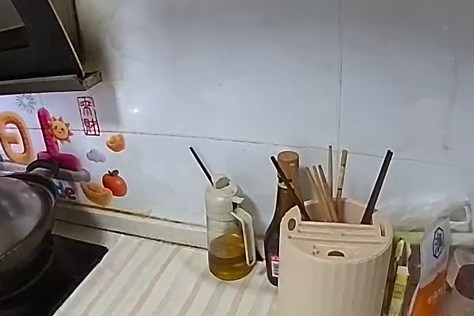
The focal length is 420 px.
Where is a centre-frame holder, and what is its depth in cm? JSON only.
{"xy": [335, 294], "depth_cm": 48.6}
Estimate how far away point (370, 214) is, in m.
0.531
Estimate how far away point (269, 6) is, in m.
0.524
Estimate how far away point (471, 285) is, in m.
0.526
